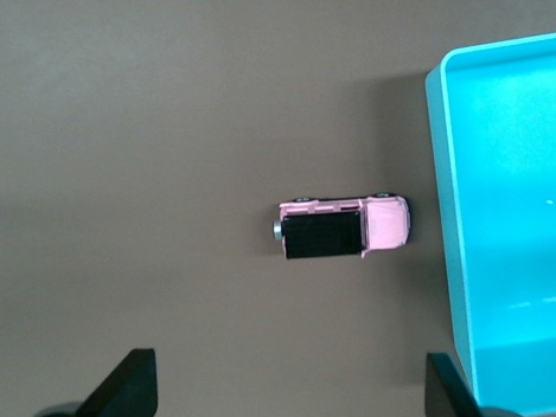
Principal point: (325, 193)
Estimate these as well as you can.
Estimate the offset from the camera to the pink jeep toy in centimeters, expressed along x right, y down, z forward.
(0.6, 3.0, 42.1)
